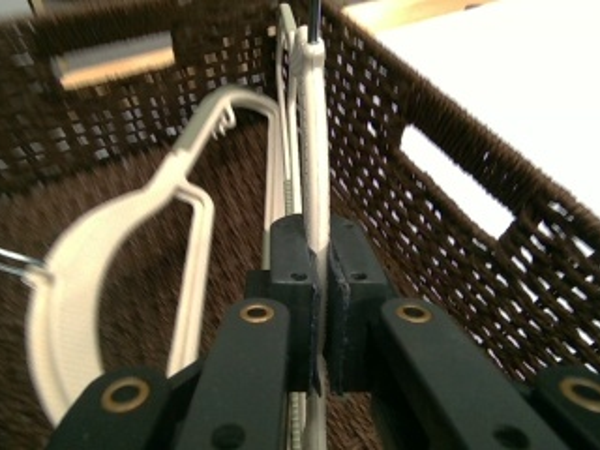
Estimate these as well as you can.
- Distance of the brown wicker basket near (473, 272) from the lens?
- Looking through the camera, the brown wicker basket near (473, 272) is about 234 mm away.
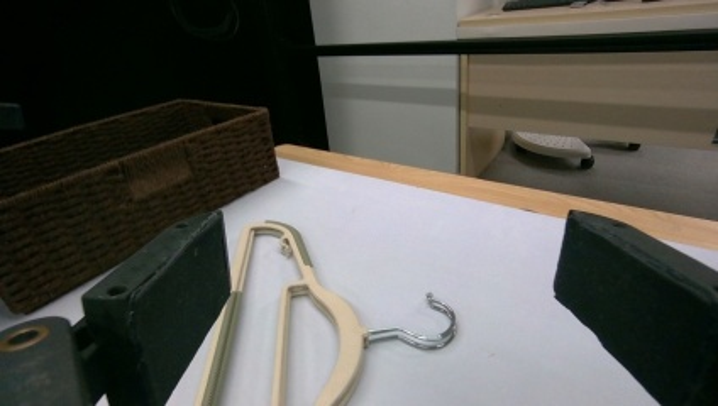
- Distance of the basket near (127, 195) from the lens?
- Looking through the camera, the basket near (127, 195) is about 440 mm away.
